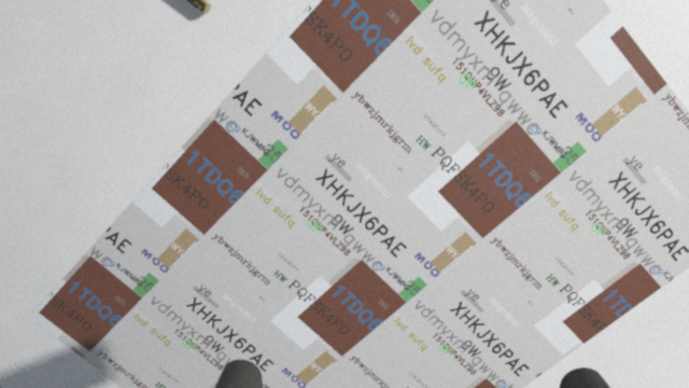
Subtracting the depth of the spot at (525, 13) from that of the spot at (40, 238) gives 3.2 cm.
Measured in 3D, the distance from the spot at (353, 285) to the spot at (512, 156) is 9.6 cm.
The camera is separated from the spot at (630, 370) by 21.1 cm.
A string stretched from the spot at (40, 238) to the spot at (630, 370) would measure 30.7 cm.
The segment joining the spot at (312, 365) and the spot at (31, 283) has a length of 14.9 cm.
The spot at (353, 285) sits 20.2 cm from the camera.
